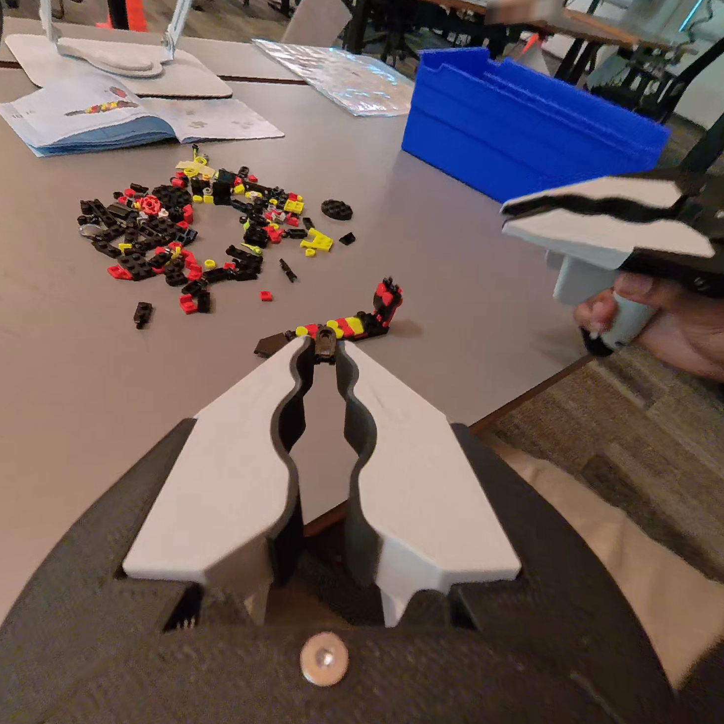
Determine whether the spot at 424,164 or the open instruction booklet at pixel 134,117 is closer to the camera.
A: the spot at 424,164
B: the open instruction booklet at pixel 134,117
B: the open instruction booklet at pixel 134,117
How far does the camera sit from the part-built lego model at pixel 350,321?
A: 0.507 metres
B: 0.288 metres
B: 0.288 metres
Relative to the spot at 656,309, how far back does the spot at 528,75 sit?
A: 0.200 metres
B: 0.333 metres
B: 0.333 metres
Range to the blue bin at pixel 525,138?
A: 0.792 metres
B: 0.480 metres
B: 0.480 metres
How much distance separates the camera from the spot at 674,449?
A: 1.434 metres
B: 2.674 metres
A: 1.434 metres
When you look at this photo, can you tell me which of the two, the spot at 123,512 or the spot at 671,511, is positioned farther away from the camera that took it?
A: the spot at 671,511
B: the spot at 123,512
A: the spot at 671,511
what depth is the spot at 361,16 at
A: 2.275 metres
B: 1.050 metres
A: 2.275 metres
